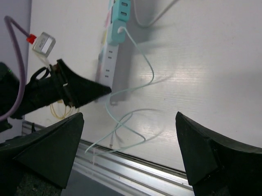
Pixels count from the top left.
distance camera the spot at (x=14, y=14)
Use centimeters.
The camera is separated from the spot at (x=14, y=14) by 70.6 cm.
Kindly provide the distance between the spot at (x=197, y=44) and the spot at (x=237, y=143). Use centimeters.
Between the spot at (x=197, y=44) and the spot at (x=237, y=143), the distance is 26.4 cm.
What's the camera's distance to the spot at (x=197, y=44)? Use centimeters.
The spot at (x=197, y=44) sits 30.2 cm from the camera.
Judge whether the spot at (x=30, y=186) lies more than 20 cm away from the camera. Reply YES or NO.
NO
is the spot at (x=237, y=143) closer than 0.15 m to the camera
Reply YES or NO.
YES
